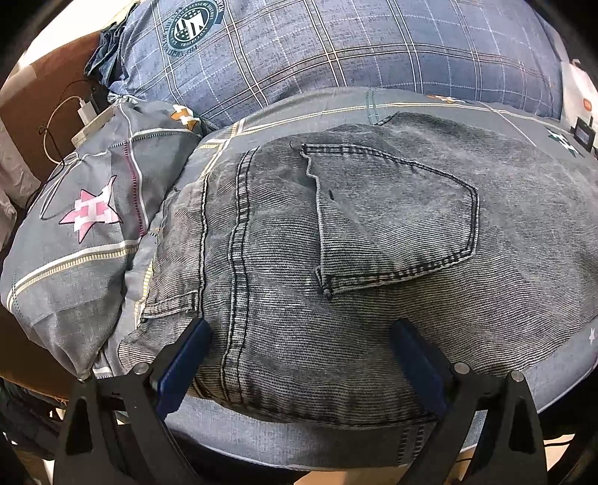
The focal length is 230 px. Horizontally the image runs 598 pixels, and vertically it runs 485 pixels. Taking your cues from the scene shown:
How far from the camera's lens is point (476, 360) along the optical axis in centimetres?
9.0

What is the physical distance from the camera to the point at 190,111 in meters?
0.392

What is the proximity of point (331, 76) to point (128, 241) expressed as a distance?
1.490 feet

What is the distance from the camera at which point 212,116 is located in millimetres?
421

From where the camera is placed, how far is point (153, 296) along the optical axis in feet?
0.499

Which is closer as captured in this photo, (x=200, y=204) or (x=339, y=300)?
(x=339, y=300)

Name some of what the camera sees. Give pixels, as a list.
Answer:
- pink star [89,212]
- blue plaid pillow [336,49]
- grey patterned sheet [392,440]

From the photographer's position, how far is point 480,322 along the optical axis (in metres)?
0.097

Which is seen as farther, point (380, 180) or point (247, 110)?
point (247, 110)

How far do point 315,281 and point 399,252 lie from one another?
0.052 m

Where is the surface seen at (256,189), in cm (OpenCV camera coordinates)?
(-2.9, -4.7, 15.7)

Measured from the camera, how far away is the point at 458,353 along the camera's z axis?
0.095 meters

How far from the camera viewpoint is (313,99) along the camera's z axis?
356 millimetres

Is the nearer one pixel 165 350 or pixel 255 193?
pixel 165 350

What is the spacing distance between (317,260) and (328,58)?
43.3 cm

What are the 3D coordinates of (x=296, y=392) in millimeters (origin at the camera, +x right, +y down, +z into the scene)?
(-1, 63, 94)

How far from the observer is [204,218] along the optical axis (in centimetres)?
16.7

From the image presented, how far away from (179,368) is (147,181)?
314mm
